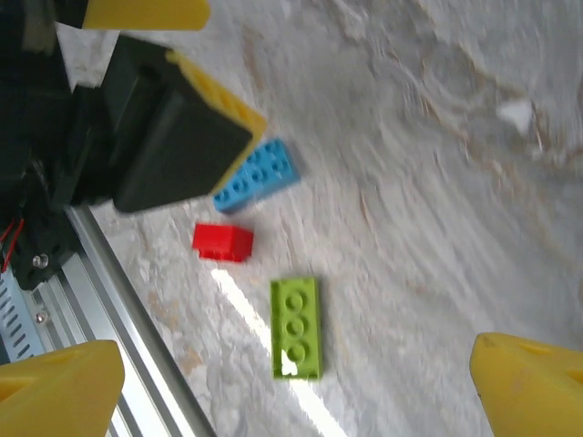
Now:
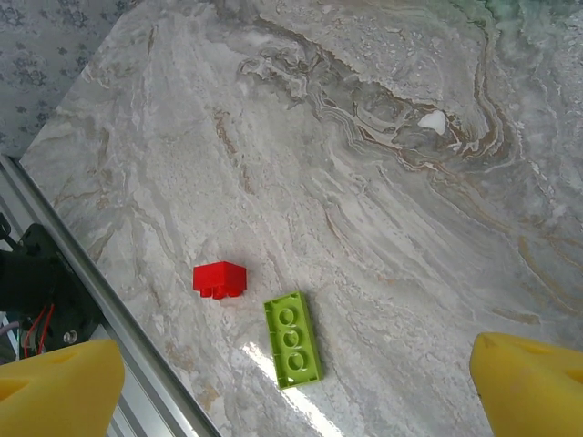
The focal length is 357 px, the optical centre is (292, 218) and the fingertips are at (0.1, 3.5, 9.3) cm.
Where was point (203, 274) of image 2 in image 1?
[206, 234]
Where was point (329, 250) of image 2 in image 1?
[355, 237]
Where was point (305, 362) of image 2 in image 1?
[307, 356]
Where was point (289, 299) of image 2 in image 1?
[300, 282]
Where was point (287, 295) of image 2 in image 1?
[298, 278]
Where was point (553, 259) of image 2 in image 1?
out of view
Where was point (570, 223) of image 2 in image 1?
out of view
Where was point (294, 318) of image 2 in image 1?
[302, 305]
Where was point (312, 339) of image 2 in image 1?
[319, 333]
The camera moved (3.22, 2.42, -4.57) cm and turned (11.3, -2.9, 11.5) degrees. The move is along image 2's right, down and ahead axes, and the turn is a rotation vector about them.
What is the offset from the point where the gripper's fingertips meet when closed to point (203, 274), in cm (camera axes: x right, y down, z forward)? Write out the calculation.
In image 1: (206, 234)
Lens distortion: small
With the camera's turn undone = (206, 234) rotated by (-11.3, 2.9, -11.5) degrees = (234, 321)
Disparity in y = 321 − 274 = 47 px
Pixels from centre = 321 − 218 = 103 px
Depth = (focal length × move down − pixels from centre × move ahead) / disparity = (357 × 2.42 − 103 × (-4.57)) / 47 = (863.94 − (-470.71)) / 47 = 1334.65 / 47 = 28.4 cm
Right of the camera = (x − centre x) × depth / focal length = (203 − 292) × 28.4 / 357 = -7.1 cm
Down from the camera = (y − centre y) × depth / focal length = (274 − 218) × 28.4 / 357 = 4.5 cm
From the fingertips = (right, down, depth) − fingertips = (-7.1, 4.5, 28.4) − (0.1, 3.5, 9.3) = (-7.2, 1.0, 19.1) cm
Between the fingers? no
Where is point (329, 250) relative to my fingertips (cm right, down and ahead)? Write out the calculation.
In image 1: (355, 237)
Lens distortion: small
With the camera's turn undone = (355, 237) rotated by (-11.3, 2.9, -11.5) degrees = (386, 294)
Disparity in x = 386 − 329 = 57 px
Pixels from centre = 386 − 292 = 94 px
Depth = (focal length × move right − pixels from centre × move ahead) / disparity = (357 × 3.22 − 94 × (-4.57)) / 57 = (1149.54 − (-429.58)) / 57 = 1579.12 / 57 = 27.7 cm
Right of the camera = (x − centre x) × depth / focal length = (329 − 292) × 27.7 / 357 = 2.9 cm
Down from the camera = (y − centre y) × depth / focal length = (250 − 218) × 27.7 / 357 = 2.5 cm
From the fingertips = (right, down, depth) − fingertips = (2.9, 2.5, 27.7) − (0.1, 3.5, 9.3) = (2.8, -1.0, 18.4) cm
Between the fingers? no
